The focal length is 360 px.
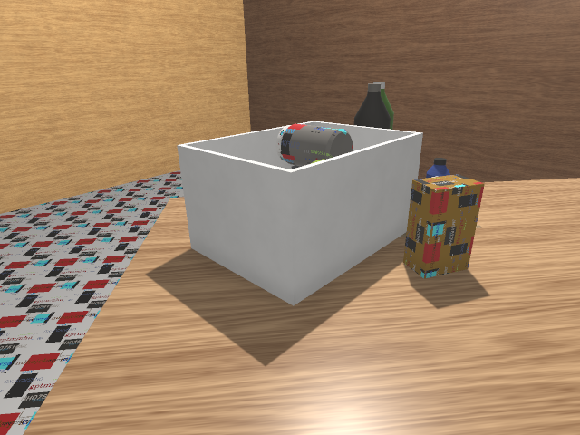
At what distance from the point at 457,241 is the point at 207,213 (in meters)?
0.453

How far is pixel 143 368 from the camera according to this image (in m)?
0.467

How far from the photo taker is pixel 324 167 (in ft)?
1.801

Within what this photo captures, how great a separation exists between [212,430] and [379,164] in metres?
0.491

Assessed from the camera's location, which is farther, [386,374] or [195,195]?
[195,195]

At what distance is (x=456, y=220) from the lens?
62.1cm

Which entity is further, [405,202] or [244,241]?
[405,202]

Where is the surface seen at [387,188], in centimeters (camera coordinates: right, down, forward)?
(19.0, -5.6, 71.0)

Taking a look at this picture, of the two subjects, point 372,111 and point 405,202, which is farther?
point 372,111

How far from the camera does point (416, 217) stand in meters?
0.643

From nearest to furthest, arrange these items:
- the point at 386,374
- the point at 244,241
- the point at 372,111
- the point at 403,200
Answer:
the point at 386,374 → the point at 244,241 → the point at 403,200 → the point at 372,111

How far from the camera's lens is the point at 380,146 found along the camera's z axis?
25.59 inches

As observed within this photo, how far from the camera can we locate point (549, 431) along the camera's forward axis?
0.377 m

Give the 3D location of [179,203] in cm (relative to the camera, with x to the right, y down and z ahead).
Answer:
(-31.3, -4.0, 103.5)

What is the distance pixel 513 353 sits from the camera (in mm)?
478

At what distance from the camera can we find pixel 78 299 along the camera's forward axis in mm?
1794

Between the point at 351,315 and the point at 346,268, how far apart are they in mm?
131

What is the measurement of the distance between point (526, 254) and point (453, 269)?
0.608 feet

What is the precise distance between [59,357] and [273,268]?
1307 millimetres

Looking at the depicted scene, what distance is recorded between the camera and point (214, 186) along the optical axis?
642 millimetres

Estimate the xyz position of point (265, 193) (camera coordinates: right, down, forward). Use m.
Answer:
(-0.036, -0.036, 0.548)

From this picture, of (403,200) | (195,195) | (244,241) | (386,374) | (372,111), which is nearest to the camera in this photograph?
(386,374)

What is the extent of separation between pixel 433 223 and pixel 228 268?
1.233 ft
